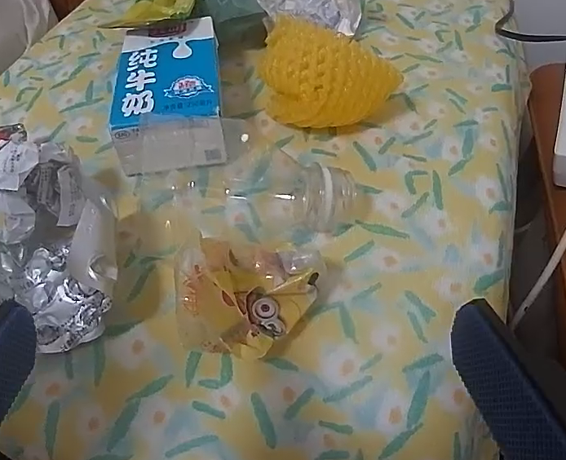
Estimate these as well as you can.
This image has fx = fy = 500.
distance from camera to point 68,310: 24 centimetres.
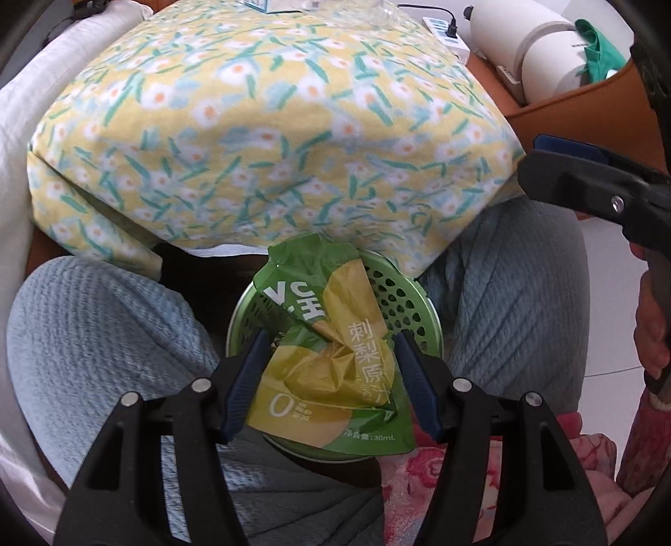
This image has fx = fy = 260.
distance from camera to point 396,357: 11 centimetres.
